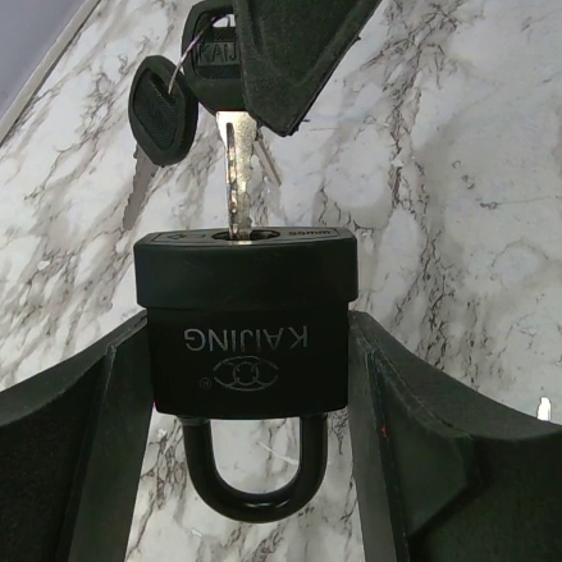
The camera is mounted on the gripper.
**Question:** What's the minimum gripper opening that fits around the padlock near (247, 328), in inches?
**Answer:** Around 2 inches

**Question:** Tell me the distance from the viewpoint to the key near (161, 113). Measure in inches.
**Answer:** Around 5 inches

